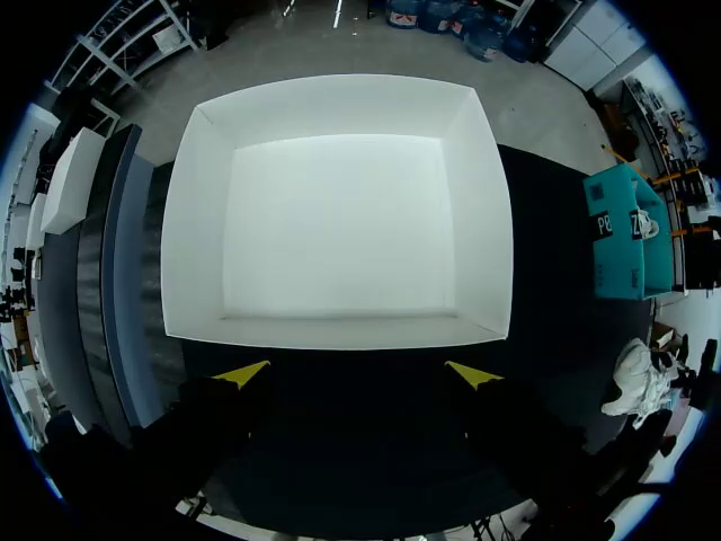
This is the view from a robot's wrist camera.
Q1. Which is the more faraway one, the spot at pixel 353,219 or the spot at pixel 264,329?
[A] the spot at pixel 264,329 [B] the spot at pixel 353,219
A1. B

Q2. Depth of the spot at pixel 477,300 from the viewer?
[A] 84 millimetres [B] 46 millimetres [C] 153 millimetres [D] 278 millimetres
A2. D

Q3. does the camera sit more than 700 millimetres from the spot at pixel 374,148
[A] No [B] Yes
A3. A

Q4. I'd like the distance from the camera to the spot at pixel 331,454.
[A] 229 millimetres [B] 153 millimetres [C] 343 millimetres [D] 515 millimetres
A4. C

Q5. Please give distance of the spot at pixel 331,454 from the spot at pixel 264,329.
[A] 194 millimetres [B] 403 millimetres [C] 134 millimetres [D] 280 millimetres
A5. D

Q6. Where along the depth axis is the spot at pixel 460,316, counting from the camera?
[A] 468 millimetres [B] 329 millimetres [C] 231 millimetres [D] 666 millimetres
A6. B

